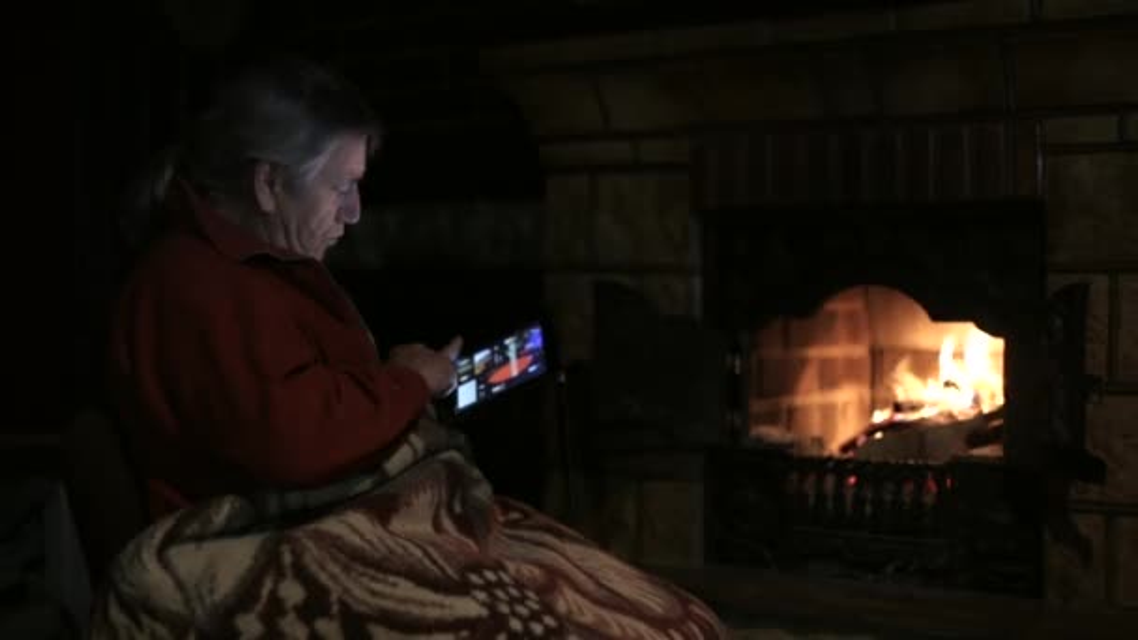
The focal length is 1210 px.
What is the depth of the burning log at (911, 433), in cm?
257.8
